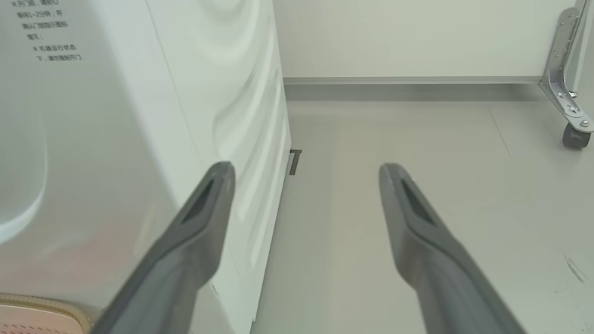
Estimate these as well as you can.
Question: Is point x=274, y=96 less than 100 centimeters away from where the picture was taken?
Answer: yes

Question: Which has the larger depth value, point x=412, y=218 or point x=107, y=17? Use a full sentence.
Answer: Of point x=412, y=218 and point x=107, y=17, the one sitting further away is point x=107, y=17.

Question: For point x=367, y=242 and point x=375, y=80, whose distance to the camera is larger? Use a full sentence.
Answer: Between point x=367, y=242 and point x=375, y=80, the more distant from the lens is point x=375, y=80.

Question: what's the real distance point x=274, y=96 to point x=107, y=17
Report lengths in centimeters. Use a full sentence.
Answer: Going straight from point x=274, y=96 to point x=107, y=17 covers 48.6 centimeters.

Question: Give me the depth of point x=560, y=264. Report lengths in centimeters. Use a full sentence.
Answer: The distance from the camera to point x=560, y=264 is 57.6 centimeters.

